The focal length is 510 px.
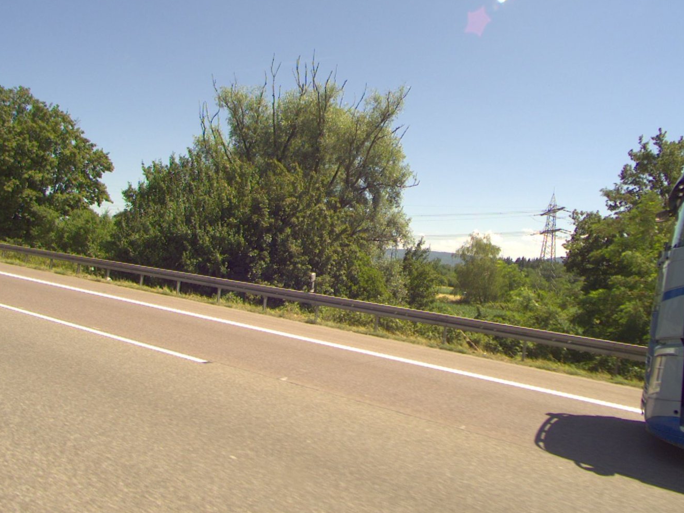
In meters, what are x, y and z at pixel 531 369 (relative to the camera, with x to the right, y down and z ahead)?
(4.08, 2.35, 11.10)

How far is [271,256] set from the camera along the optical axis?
20.1m

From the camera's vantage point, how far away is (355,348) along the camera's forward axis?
10.8m

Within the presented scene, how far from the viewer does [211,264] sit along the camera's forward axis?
792 inches

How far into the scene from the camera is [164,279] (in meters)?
18.2

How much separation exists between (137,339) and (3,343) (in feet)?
6.65

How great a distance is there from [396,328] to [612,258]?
6423mm

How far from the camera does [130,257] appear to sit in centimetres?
2197

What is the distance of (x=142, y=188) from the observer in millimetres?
24146

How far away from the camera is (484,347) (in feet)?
47.4

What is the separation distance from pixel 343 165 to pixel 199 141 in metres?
8.85

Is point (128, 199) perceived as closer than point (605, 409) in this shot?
No

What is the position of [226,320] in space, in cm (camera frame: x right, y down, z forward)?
(-287, 154, 1267)

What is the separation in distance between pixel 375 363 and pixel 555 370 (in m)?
4.56

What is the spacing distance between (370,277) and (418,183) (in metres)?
5.97

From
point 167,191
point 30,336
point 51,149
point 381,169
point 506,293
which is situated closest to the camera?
point 30,336

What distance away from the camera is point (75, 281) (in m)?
18.3

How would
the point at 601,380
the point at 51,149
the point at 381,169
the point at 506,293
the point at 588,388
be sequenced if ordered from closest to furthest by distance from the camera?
the point at 588,388, the point at 601,380, the point at 506,293, the point at 381,169, the point at 51,149

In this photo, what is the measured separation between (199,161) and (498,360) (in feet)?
60.1

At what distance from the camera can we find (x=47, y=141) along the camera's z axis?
3336cm

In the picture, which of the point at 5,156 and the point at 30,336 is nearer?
the point at 30,336

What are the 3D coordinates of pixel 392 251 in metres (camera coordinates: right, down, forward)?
(2.95, -0.29, 30.04)

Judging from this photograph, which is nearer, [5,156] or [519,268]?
[519,268]
